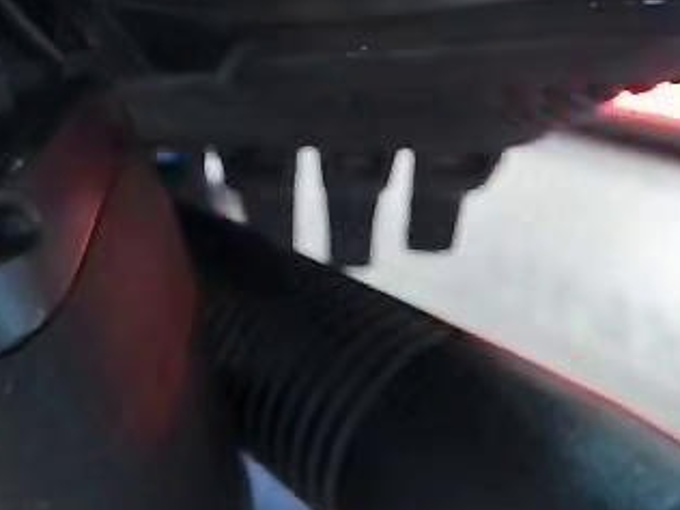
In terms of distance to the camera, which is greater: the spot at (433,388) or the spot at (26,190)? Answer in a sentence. Depth comparison of the spot at (433,388) and the spot at (26,190): the farther is the spot at (433,388).
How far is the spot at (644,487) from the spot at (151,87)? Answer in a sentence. Measured point to point, the spot at (644,487) and the spot at (151,87) are 6.1 cm apart.
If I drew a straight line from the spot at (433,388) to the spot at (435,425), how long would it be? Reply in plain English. Straight-line distance, the spot at (433,388) to the spot at (435,425): 0.5 cm.
